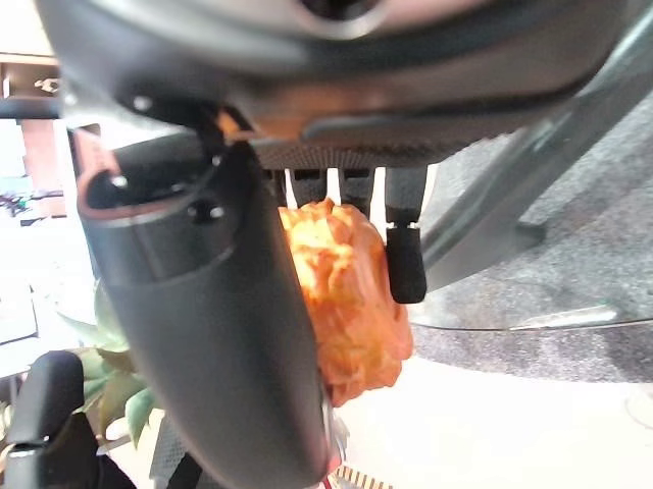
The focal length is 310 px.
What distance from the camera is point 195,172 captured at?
0.164 feet

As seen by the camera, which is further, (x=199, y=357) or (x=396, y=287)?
(x=396, y=287)

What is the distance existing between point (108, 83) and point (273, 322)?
0.159 ft

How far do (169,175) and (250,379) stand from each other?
43mm

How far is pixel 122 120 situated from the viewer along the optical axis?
4.7cm

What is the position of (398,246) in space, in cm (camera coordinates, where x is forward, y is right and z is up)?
(12.4, 3.1, 0.3)

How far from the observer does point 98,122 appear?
4.7 cm

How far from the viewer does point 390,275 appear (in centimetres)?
11.7

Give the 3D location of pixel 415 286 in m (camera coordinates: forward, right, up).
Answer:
(0.115, 0.035, -0.012)

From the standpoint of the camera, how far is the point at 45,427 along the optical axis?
0.425 ft

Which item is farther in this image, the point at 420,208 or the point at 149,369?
the point at 420,208

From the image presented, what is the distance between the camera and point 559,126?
0.246m

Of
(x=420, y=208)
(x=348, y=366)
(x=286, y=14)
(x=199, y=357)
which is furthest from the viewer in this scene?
(x=420, y=208)

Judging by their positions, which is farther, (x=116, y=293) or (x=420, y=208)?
(x=420, y=208)

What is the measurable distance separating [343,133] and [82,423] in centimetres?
17.9

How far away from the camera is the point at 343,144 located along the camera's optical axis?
6.2 centimetres

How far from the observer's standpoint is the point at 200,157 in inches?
1.95

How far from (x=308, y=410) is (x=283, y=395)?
0.039ft

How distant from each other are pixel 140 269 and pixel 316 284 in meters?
0.058

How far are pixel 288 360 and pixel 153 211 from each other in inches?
1.67

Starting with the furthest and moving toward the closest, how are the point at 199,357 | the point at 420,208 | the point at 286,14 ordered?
the point at 420,208
the point at 199,357
the point at 286,14

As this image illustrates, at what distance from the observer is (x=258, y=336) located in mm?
63

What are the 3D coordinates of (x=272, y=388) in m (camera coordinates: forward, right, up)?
(0.069, -0.011, -0.030)
